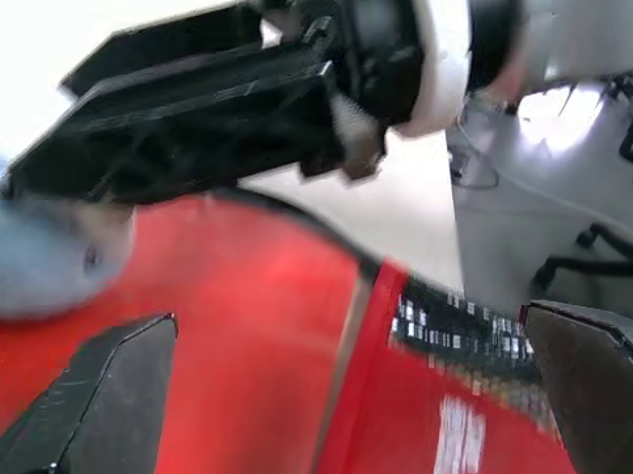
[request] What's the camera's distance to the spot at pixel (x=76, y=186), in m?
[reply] The depth is 0.115 meters.
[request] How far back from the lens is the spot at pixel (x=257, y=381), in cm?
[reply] Looks like 16.7 centimeters.
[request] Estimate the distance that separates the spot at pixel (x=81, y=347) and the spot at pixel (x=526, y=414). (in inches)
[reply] 6.0 inches
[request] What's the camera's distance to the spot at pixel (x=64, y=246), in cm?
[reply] 14.0 centimeters from the camera.
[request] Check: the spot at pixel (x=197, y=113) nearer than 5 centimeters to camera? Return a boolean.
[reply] False
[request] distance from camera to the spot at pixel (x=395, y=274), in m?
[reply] The depth is 0.212 meters.
